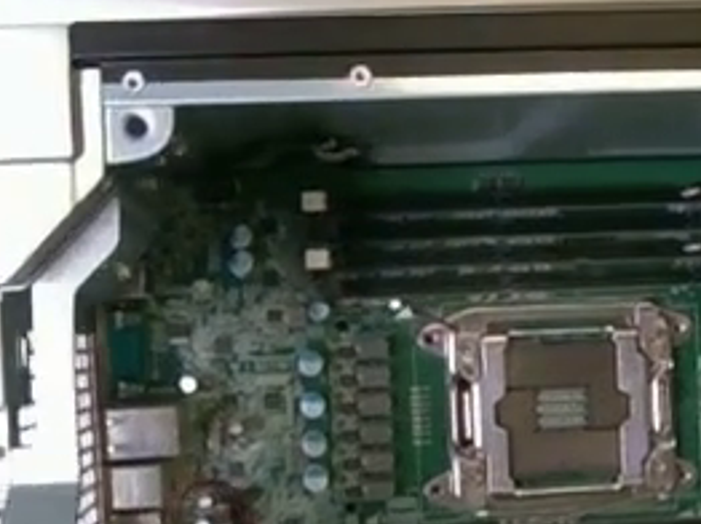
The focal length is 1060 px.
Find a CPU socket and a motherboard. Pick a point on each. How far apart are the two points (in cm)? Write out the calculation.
CPU socket: at (563, 388), depth ~ 39.1 cm
Motherboard: at (485, 442), depth ~ 38.6 cm
Offset in the image plane ~ 3.5 cm
Depth offset = 39.1 - 38.6 = 0.5 cm
Distance = sqrt(offset in the image plane**2 + depth offset**2) = sqrt(3.5**2 + 0.5**2) = 3.5 cm
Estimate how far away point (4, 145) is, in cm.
22.9
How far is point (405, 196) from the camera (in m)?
0.386
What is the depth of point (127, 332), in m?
0.374
